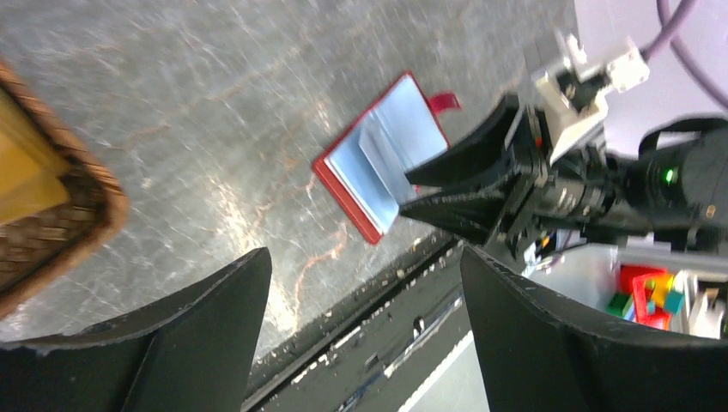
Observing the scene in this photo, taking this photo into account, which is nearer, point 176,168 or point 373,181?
point 176,168

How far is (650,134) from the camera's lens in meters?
0.271

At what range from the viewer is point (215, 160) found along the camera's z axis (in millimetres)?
272

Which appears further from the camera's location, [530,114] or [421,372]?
[421,372]

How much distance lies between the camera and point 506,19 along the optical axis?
0.507 m

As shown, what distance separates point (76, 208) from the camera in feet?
0.721

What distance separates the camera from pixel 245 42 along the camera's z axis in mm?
283

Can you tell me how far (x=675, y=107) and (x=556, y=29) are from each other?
0.833ft

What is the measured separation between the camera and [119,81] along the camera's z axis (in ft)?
0.765

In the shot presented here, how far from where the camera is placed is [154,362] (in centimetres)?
6.7

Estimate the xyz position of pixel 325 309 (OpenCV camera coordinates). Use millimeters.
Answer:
(-40, 92, 338)

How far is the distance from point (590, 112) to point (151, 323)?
0.252 metres

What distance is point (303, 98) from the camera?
0.316m

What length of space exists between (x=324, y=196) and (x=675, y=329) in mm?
1029

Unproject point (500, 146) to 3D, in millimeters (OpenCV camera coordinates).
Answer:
(108, -51, 308)

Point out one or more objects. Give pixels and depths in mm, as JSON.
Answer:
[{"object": "card holder", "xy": [379, 146], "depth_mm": 362}, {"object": "wicker basket", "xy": [78, 215], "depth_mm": 221}]

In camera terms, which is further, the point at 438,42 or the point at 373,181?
the point at 438,42

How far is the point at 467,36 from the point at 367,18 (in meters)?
0.159
